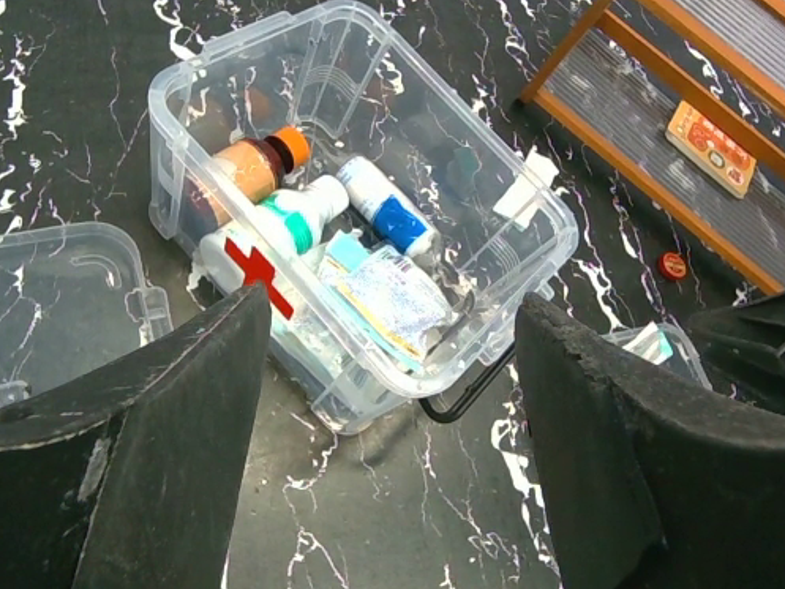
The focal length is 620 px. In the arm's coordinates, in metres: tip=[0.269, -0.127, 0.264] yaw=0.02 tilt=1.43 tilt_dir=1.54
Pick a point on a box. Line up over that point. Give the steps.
Box: at (329, 71)
Where the gripper would land: (228, 475)
Error right in the image ≈ 0.020 m
Error up in the image ≈ 0.257 m
Image right, in the arm's axes = (cos(yaw), sin(yaw)) = (cos(0.02), sin(0.02)) = (1.000, 0.020)
Image up, in the arm's axes = (-sin(yaw), cos(yaw)) = (-0.020, 1.000)
Move = error right × image right + error up × image up = 0.020 × (1.000, 0.020) + 0.257 × (-0.020, 1.000) = (0.015, 0.257) m
Target = tip + move = (0.269, -0.127) + (0.015, 0.257) = (0.284, 0.130) m
Distance to move = √(0.015² + 0.257²) = 0.257 m
Lined up to begin with (within 0.02 m)? 0.257 ≥ 0.02, so no
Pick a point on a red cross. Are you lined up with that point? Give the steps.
Red cross: at (251, 269)
Where the gripper would land: (228, 475)
Error right in the image ≈ -0.011 m (measured in the arm's xy plane; from this camera angle, the point appears right of the landing spot)
Error up in the image ≈ 0.097 m
Image right, in the arm's axes = (cos(yaw), sin(yaw)) = (cos(0.02), sin(0.02)) = (1.000, 0.020)
Image up, in the arm's axes = (-sin(yaw), cos(yaw)) = (-0.020, 1.000)
Move = error right × image right + error up × image up = -0.011 × (1.000, 0.020) + 0.097 × (-0.020, 1.000) = (-0.013, 0.097) m
Target = tip + move = (0.269, -0.127) + (-0.013, 0.097) = (0.256, -0.030) m
Distance to move = √((-0.013)² + 0.097²) = 0.098 m
Lined up (within 0.02 m)? 0.098 ≥ 0.02, so no
